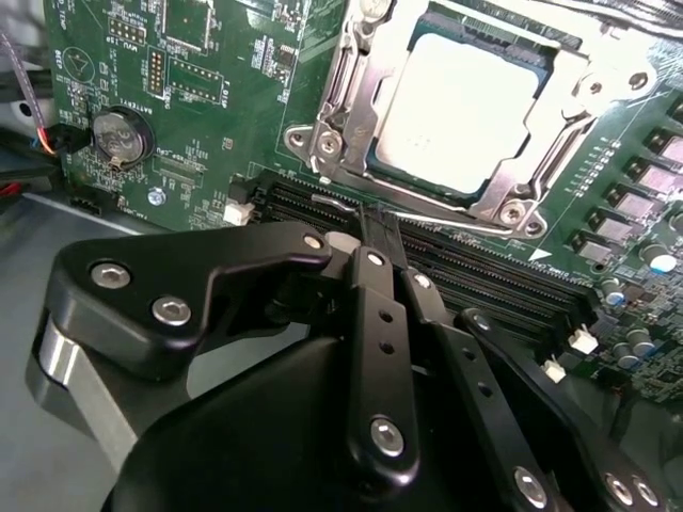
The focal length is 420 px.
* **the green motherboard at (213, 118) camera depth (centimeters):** 15.6
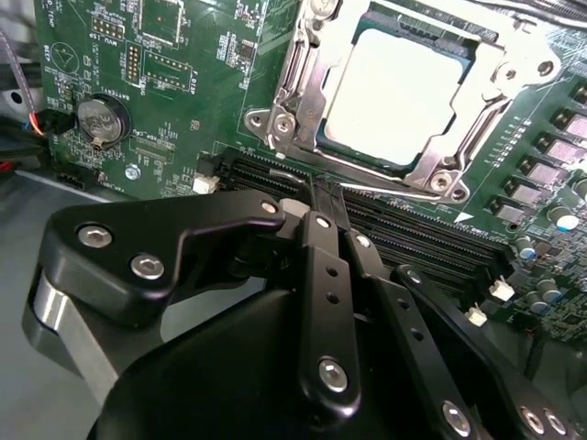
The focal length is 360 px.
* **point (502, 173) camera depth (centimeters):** 15.2
